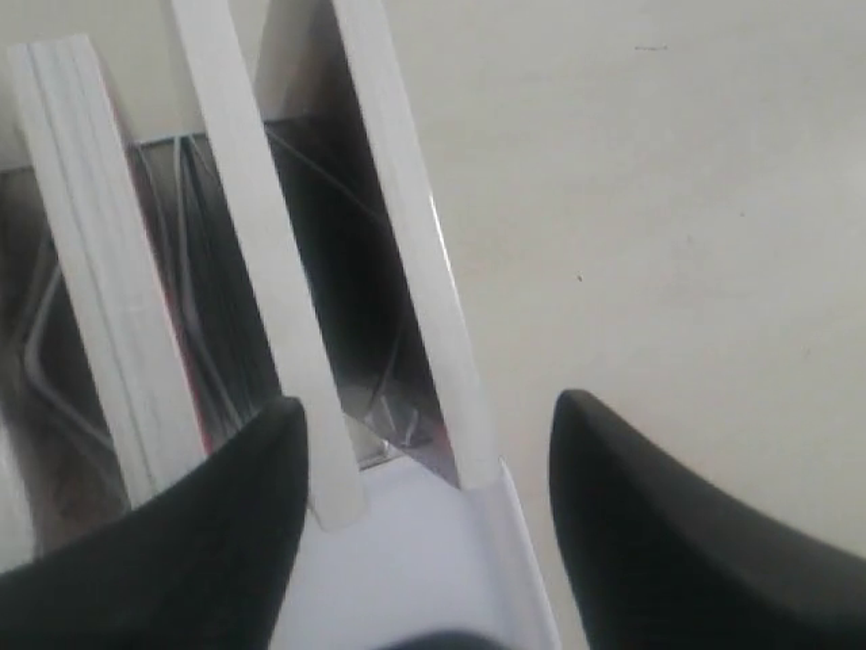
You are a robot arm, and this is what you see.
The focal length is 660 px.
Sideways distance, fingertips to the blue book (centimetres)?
3.7 to the left

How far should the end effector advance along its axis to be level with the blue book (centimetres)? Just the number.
3.7

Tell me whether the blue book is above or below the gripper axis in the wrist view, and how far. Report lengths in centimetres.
2.6 up

